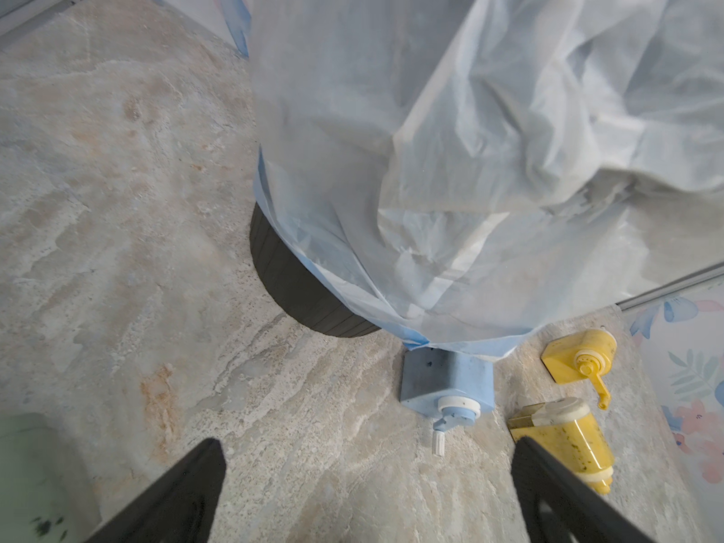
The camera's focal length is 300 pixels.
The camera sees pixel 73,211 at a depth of 229 mm.
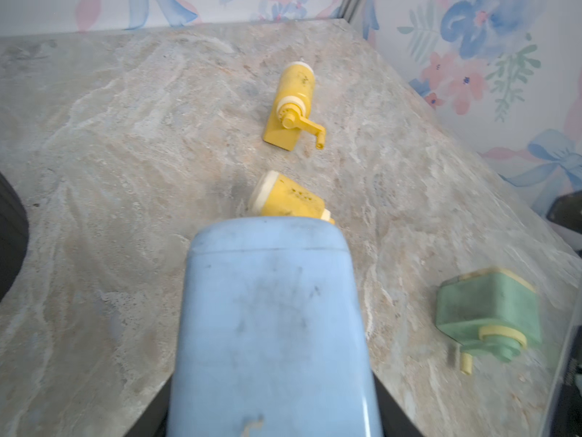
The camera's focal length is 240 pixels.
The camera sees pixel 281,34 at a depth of 502 mm.
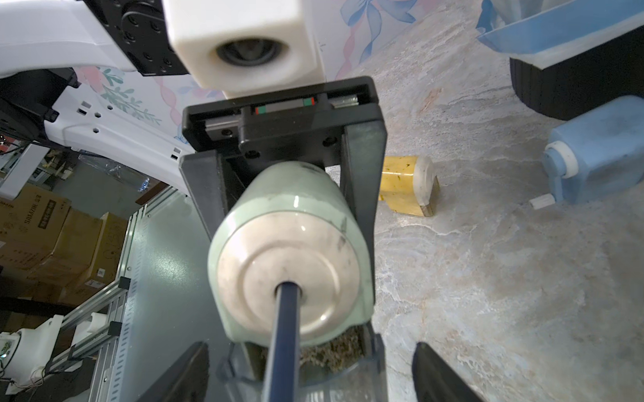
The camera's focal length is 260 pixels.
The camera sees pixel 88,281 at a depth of 1898 mm.
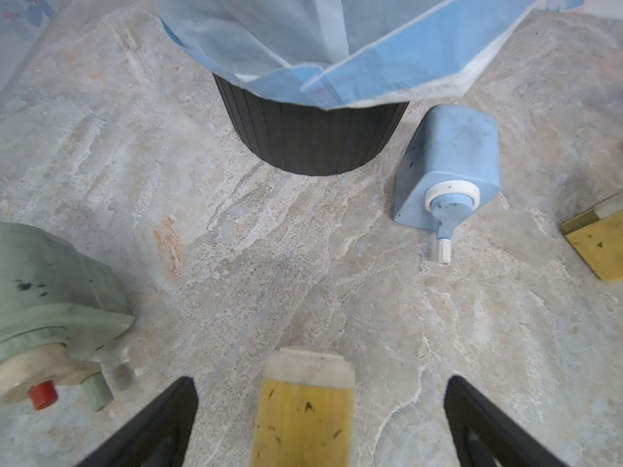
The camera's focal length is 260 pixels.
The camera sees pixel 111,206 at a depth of 239 mm.
